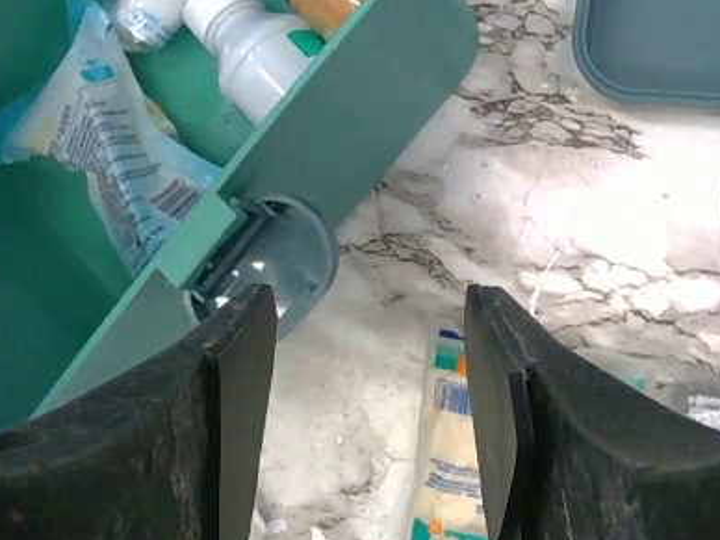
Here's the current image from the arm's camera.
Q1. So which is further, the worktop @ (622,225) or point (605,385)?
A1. That's the worktop @ (622,225).

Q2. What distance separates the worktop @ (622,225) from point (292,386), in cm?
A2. They're about 15.6cm apart.

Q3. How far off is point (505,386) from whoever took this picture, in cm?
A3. 9.7cm.

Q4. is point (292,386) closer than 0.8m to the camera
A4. Yes.

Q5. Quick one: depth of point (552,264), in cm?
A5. The camera is 28.7cm from point (552,264).

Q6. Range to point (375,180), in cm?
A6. 29.5cm or so.

